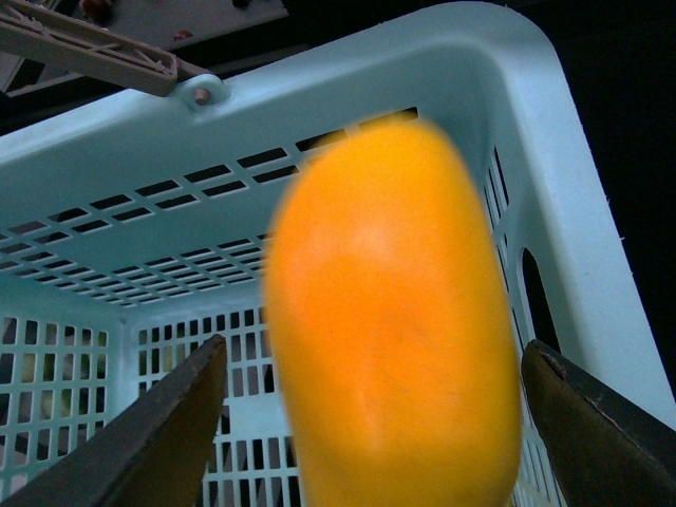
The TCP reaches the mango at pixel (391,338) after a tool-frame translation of 0.00 metres to the right, 0.01 metres up and 0.01 metres back.
